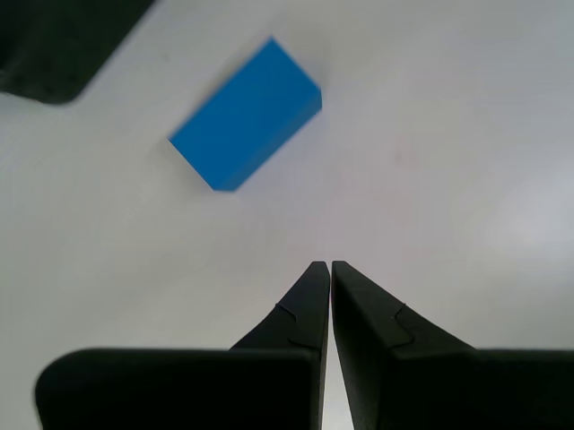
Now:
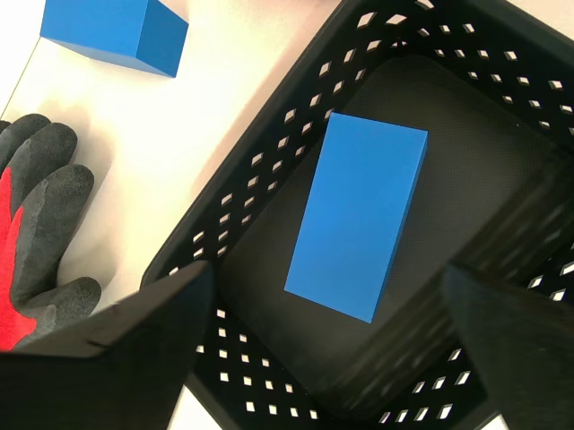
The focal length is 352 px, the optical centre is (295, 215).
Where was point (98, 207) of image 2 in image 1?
out of view
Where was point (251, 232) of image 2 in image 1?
out of view
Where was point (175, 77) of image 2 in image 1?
out of view
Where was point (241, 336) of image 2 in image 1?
out of view
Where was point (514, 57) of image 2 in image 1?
out of view
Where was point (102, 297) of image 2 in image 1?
out of view
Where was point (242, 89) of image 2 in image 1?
out of view
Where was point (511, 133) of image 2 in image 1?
out of view
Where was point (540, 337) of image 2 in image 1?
on the gripper
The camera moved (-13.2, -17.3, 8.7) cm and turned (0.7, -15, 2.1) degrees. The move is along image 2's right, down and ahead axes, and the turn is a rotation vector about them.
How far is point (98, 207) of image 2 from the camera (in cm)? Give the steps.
In image 1: out of view, so can't triangulate
Depth by eye ~ 25.5 cm
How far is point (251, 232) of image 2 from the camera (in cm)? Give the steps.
In image 1: out of view, so can't triangulate
Depth by eye ~ 21.4 cm
